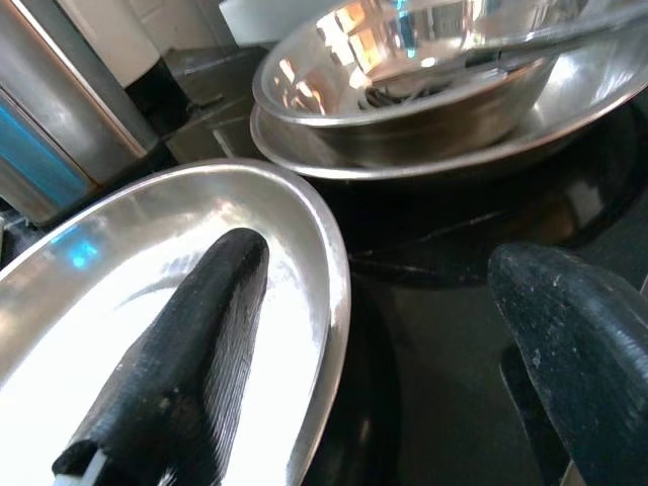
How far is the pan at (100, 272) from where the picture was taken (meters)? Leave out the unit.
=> 0.202
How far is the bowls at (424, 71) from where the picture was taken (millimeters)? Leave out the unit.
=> 202
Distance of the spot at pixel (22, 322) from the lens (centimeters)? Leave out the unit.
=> 19.1
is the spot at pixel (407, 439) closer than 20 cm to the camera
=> yes
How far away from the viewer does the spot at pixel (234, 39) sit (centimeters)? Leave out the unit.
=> 57.9
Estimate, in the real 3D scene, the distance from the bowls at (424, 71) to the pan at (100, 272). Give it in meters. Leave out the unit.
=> 0.192
